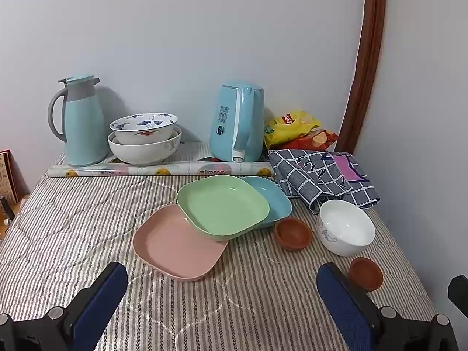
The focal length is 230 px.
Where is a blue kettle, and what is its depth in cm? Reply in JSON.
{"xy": [237, 125], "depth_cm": 47.9}
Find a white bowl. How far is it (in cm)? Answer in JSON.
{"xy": [346, 230], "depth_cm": 41.4}
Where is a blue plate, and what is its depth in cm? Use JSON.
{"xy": [280, 206], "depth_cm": 45.6}
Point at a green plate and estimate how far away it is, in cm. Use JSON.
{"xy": [223, 206], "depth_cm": 41.5}
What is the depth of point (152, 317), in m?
0.273
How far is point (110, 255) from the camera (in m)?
0.343
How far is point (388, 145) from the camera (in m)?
0.561
